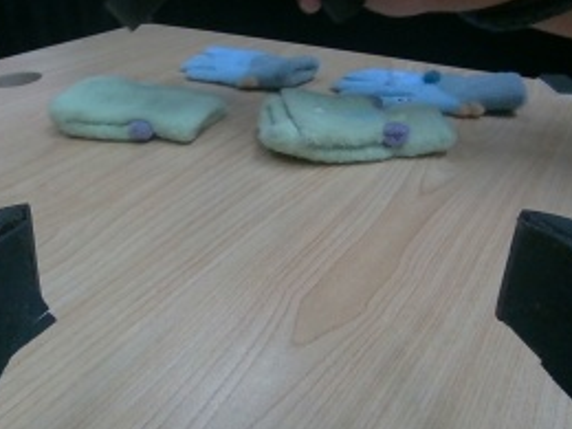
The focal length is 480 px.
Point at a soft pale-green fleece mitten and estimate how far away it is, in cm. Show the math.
Pixel: (115, 108)
Endpoints: (52, 102), (216, 119)
Apparent span = √((216 − 52)² + (119 − 102)²) = 165 px
Real span ≈ 11.3 cm
Depth = focal length × real span / apparent span = 480 × 11.3 / 165 = 32.9 cm
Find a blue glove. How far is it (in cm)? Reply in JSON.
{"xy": [243, 69], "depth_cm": 42.3}
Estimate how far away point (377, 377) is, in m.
0.158
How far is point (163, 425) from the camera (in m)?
0.146
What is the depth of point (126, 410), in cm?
15.0
